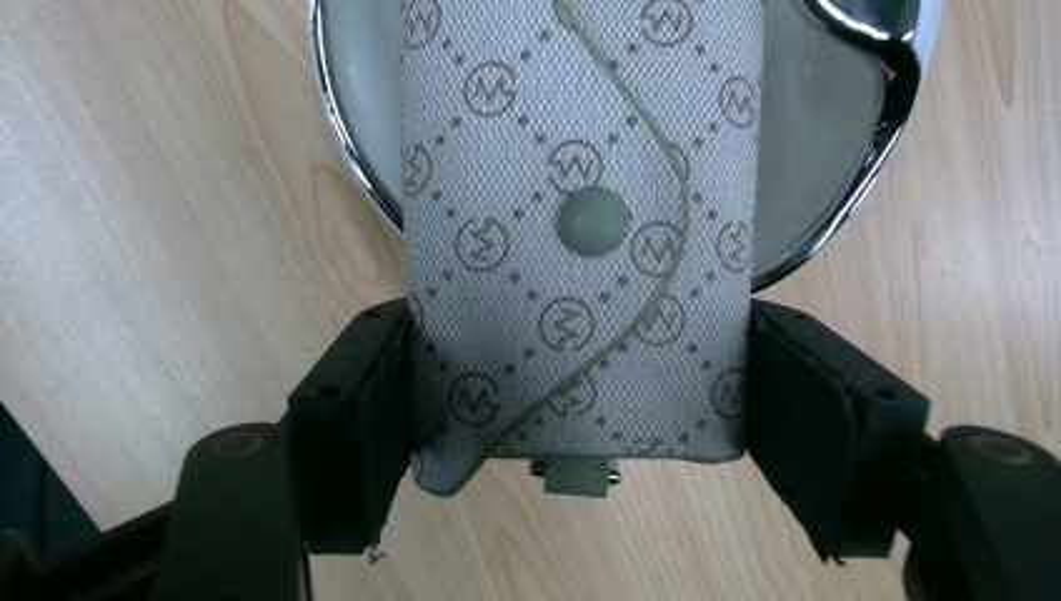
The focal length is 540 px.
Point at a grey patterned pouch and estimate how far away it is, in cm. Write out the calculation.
Position in the image: (581, 226)
Endpoints: (411, 246), (749, 246)
Apparent size = 749 - 411 = 338 px
Real size ≈ 5.3 cm
Depth = focal length * real size / apparent size = 540 * 5.3 / 338 = 8.5 cm
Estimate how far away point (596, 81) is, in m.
0.080
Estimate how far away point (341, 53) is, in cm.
12.1
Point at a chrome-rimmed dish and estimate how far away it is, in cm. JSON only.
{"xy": [879, 138], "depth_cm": 10.6}
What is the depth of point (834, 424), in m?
0.069
